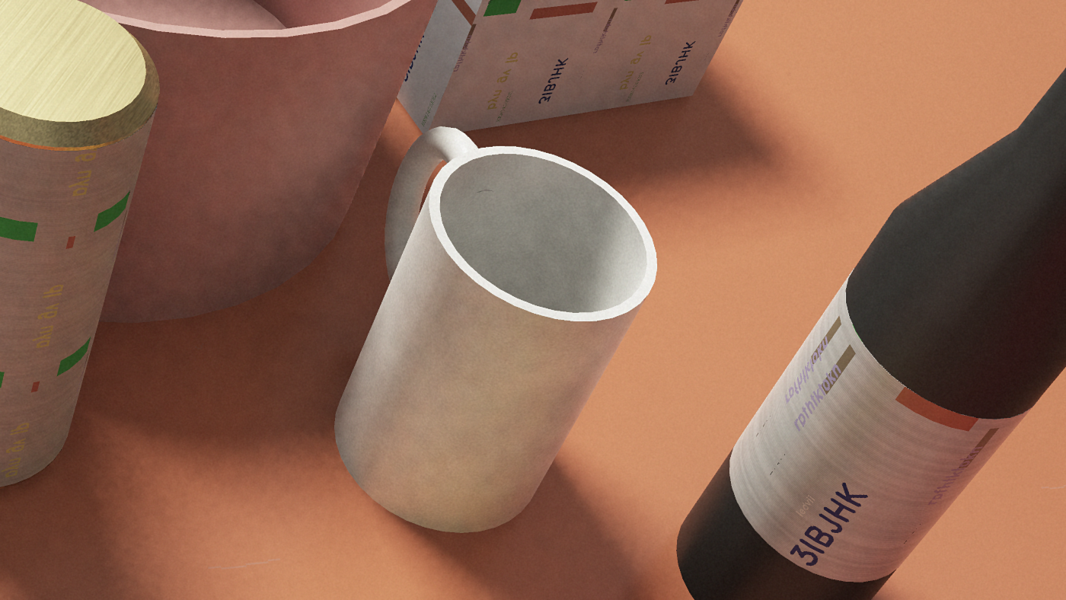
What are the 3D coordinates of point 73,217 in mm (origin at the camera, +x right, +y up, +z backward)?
(-106, 19, -409)

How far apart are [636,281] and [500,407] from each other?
52 millimetres

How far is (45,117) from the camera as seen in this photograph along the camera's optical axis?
0.390 m

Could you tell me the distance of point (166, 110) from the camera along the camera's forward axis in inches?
18.68

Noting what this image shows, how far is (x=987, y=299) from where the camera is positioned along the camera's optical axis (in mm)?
440

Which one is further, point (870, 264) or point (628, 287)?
point (628, 287)

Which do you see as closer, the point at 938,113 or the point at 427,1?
the point at 427,1

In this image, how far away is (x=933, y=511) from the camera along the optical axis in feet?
1.619

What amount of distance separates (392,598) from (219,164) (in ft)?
0.430

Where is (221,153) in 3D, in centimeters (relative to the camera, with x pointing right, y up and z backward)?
(-8.6, 4.1, -49.5)

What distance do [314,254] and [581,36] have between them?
0.457 feet

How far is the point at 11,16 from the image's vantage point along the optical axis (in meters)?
0.408

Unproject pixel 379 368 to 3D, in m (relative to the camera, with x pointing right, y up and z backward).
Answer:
(-0.043, -0.019, -0.503)

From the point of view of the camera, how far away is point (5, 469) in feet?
1.545

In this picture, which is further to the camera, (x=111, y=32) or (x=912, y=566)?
(x=912, y=566)

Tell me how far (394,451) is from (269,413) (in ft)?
0.154

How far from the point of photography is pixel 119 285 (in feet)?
1.717

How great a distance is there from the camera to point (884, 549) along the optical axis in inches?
19.75

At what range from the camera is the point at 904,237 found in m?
0.455

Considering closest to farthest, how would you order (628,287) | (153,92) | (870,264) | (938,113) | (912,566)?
(153,92)
(870,264)
(628,287)
(912,566)
(938,113)

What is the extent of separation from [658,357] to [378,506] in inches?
5.12

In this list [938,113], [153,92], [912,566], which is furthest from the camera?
[938,113]

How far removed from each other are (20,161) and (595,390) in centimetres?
24.4
